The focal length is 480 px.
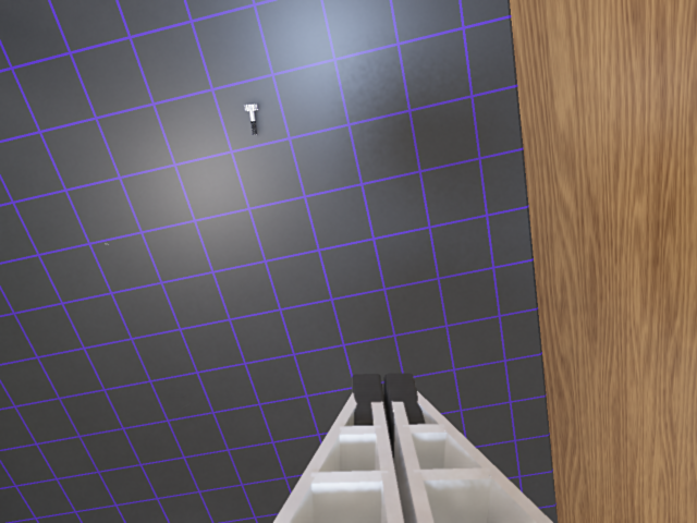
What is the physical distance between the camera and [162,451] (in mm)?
447

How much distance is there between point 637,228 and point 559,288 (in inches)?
7.78

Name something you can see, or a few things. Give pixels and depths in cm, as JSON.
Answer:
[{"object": "bolt", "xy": [252, 116], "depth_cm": 33.0}]

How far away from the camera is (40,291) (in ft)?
1.277

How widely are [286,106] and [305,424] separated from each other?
0.896ft

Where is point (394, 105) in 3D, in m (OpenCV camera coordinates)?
(0.032, -0.108, 0.332)

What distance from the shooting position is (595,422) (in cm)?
118.7

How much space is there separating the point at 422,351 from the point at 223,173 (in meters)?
0.213

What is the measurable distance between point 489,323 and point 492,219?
8.8cm

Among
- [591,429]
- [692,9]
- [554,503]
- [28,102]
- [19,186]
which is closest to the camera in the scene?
[28,102]

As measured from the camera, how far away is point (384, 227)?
14.35 inches

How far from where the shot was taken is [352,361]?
408 millimetres

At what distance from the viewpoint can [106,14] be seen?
315 millimetres

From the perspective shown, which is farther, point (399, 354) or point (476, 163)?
point (399, 354)

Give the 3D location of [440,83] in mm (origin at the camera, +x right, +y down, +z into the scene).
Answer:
(63, -121, 327)

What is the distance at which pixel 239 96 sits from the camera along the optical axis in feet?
1.090

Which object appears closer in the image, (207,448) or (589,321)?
(207,448)

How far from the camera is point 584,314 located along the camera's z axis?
1.080m
